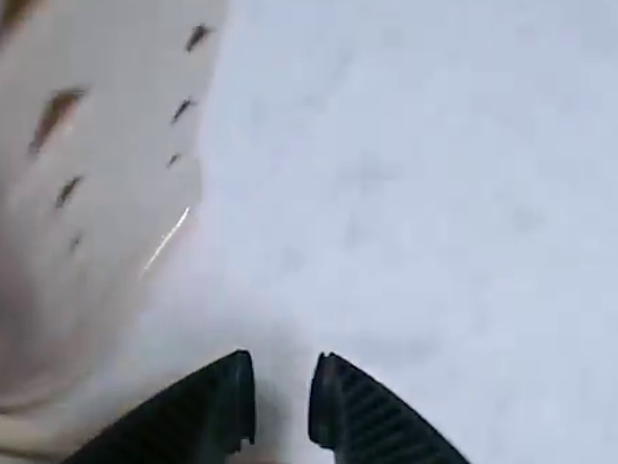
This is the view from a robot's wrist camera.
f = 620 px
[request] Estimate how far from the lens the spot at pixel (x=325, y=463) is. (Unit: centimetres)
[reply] 13.4 cm
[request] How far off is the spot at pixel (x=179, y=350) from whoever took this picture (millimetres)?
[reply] 134 mm
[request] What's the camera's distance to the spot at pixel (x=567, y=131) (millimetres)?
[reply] 187 mm
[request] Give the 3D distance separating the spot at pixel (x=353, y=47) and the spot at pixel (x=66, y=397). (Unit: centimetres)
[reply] 11.8 cm
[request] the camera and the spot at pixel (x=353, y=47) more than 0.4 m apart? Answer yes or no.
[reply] no
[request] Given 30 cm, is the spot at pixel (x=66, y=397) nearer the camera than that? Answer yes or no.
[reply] yes
